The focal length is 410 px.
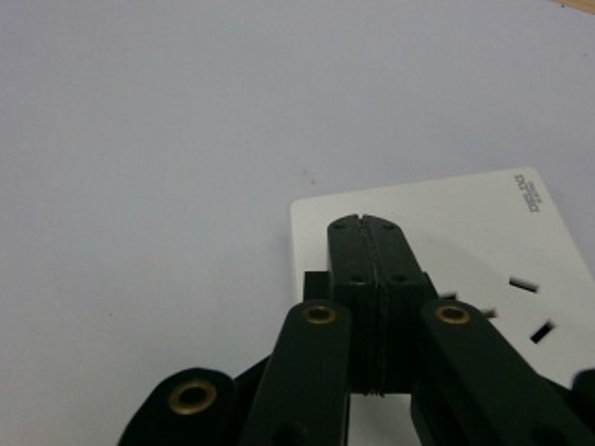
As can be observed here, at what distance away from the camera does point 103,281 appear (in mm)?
160

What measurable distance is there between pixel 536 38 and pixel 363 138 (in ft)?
0.366

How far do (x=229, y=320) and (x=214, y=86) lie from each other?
5.05 inches

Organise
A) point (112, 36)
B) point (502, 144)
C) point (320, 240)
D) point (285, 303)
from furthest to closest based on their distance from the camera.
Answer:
point (112, 36), point (502, 144), point (285, 303), point (320, 240)

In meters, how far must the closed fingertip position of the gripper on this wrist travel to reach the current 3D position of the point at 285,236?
0.051

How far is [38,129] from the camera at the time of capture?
8.49 inches

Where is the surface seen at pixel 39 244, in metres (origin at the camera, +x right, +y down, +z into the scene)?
(-0.107, 0.009, 0.175)

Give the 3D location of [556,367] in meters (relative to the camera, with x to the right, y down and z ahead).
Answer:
(0.066, 0.036, 0.097)

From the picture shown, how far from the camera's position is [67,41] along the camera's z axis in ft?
0.846

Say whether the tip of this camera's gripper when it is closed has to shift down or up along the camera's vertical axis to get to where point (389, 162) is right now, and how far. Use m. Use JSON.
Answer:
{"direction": "up", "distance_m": 0.032}

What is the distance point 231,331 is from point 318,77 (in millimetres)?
134

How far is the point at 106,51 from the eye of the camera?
246 millimetres

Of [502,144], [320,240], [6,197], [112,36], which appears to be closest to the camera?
[320,240]

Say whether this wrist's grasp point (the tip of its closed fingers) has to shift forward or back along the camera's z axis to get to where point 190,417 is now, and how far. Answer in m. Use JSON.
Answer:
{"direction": "back", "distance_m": 0.058}

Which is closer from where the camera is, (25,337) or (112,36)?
(25,337)

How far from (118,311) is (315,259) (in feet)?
0.279

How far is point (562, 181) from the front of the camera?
0.153m

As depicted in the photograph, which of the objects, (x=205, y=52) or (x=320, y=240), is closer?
(x=320, y=240)

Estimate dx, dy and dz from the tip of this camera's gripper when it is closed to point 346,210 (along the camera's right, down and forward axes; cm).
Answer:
(0.0, -1.0, 2.1)

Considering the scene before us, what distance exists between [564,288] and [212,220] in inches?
4.96

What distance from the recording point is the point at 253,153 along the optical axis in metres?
0.185

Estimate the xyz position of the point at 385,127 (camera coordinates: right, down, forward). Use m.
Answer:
(0.040, -0.044, 0.182)

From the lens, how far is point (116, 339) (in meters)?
0.147

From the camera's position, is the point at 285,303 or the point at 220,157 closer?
the point at 285,303

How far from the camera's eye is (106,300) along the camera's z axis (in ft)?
0.510

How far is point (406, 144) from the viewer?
175 mm

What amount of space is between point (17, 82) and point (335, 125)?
188 mm
